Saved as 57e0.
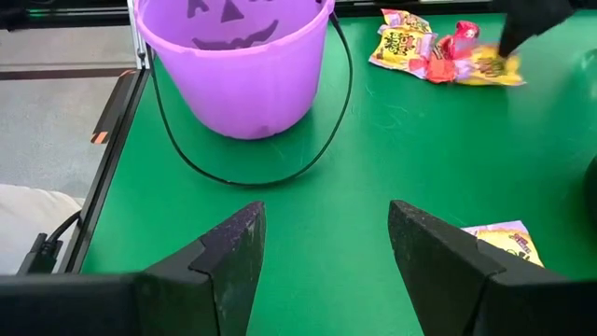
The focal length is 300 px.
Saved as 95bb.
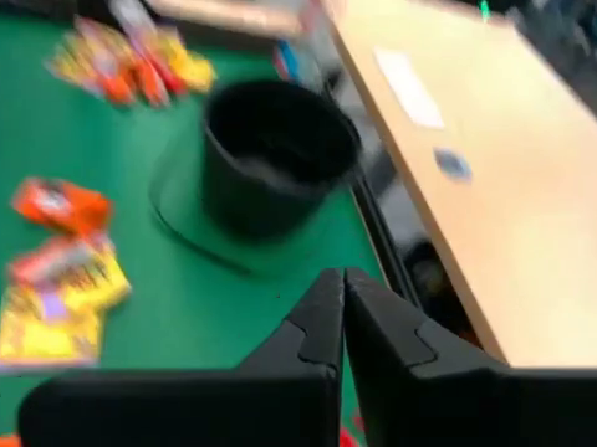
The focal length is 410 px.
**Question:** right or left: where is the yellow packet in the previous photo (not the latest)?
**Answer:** right

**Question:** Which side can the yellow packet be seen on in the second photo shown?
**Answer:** left

